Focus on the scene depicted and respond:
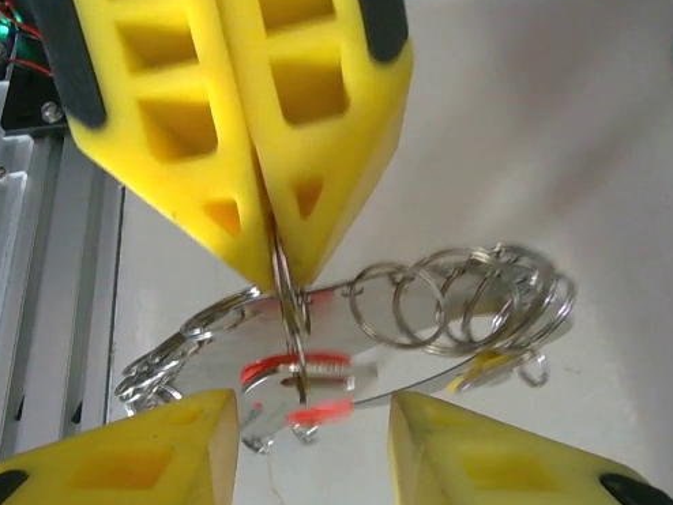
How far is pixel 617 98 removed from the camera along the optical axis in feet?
1.13

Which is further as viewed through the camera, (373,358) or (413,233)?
(413,233)

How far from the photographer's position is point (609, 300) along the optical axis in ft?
0.93

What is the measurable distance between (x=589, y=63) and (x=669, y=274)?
154mm

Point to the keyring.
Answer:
[447,298]

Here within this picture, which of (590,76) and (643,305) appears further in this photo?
(590,76)

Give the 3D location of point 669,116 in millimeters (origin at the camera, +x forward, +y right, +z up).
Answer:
(338, 208, 85)

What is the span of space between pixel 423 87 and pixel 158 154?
0.30 m

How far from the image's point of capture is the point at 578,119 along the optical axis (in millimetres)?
338

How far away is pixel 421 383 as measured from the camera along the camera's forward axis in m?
0.26

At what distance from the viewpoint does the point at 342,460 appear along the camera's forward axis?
24.9 cm

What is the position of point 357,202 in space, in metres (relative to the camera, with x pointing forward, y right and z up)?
(0.086, 0.003, 0.008)

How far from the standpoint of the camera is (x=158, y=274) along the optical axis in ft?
0.95

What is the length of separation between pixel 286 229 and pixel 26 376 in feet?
0.81

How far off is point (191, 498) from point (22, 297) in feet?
0.88

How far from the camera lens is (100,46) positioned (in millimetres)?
73

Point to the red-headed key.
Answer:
(299, 389)

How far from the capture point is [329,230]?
0.08 m
